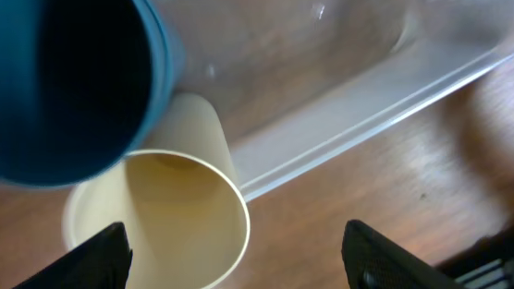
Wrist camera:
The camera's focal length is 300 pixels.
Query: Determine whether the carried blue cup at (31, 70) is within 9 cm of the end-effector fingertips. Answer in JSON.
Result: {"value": false}
